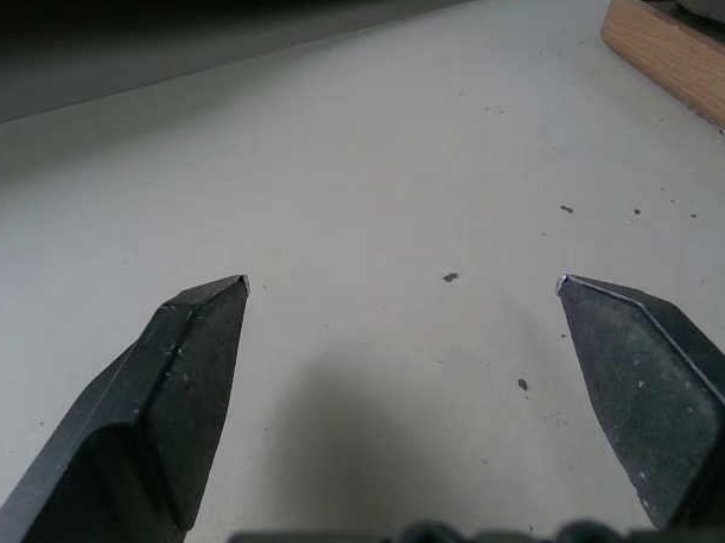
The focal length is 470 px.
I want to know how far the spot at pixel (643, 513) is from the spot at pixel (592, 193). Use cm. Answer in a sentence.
The segment joining the spot at pixel (643, 513) and the spot at pixel (592, 193) has a length of 12 cm.
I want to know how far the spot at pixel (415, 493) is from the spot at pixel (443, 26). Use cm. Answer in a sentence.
The segment joining the spot at pixel (415, 493) and the spot at pixel (443, 26) has a length of 28 cm.
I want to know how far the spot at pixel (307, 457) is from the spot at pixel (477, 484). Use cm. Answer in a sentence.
The segment joining the spot at pixel (307, 457) and the spot at pixel (477, 484) has a length of 4 cm.
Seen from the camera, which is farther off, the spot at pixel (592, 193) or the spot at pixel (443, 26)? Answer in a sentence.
When the spot at pixel (592, 193) and the spot at pixel (443, 26) are compared by camera distance, the farther is the spot at pixel (443, 26).
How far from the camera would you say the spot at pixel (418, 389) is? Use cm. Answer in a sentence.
The depth of the spot at pixel (418, 389) is 12 cm.
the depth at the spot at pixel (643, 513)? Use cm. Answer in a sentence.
Measured from the camera, the spot at pixel (643, 513) is 9 cm away.
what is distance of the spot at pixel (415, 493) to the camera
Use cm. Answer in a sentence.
Along the camera's viewing axis, the spot at pixel (415, 493) is 10 cm out.
